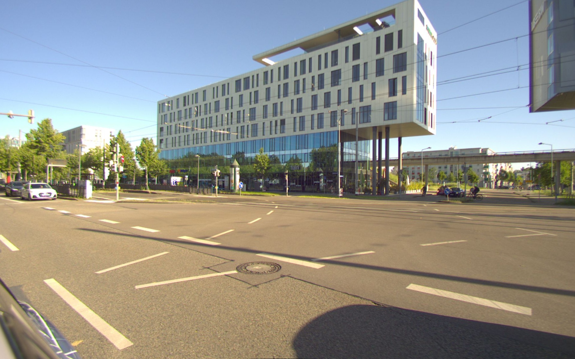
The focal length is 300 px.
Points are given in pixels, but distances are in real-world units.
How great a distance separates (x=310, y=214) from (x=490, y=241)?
7535mm

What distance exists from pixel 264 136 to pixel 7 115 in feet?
149

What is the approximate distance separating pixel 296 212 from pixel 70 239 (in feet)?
29.6

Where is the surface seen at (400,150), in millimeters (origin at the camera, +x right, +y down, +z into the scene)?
(22398, -5268, 57036)

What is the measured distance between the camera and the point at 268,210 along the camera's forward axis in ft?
50.9

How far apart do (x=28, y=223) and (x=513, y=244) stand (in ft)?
49.5

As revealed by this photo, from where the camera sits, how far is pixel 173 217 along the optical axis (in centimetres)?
1270

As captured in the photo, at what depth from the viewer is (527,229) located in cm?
954

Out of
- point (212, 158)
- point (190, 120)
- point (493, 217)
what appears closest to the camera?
point (493, 217)

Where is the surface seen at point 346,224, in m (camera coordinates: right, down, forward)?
(2.20, 1.55, 10.36)

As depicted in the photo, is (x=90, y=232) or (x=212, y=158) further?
(x=212, y=158)

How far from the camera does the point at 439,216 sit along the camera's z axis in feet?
43.9

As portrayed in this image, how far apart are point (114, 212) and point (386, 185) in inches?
1604

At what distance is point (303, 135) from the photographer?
2195 inches

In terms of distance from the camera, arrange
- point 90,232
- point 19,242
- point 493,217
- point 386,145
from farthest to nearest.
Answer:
point 386,145 → point 493,217 → point 90,232 → point 19,242

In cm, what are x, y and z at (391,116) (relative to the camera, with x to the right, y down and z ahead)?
(1684, -931, 4625)

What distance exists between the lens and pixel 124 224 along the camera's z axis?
1069 centimetres

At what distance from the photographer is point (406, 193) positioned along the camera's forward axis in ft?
172

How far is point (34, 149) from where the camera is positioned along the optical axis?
33644 mm

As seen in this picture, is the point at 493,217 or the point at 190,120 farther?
the point at 190,120

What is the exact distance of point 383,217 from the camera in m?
12.5

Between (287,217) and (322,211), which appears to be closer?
(287,217)

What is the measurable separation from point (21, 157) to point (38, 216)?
34.6 metres
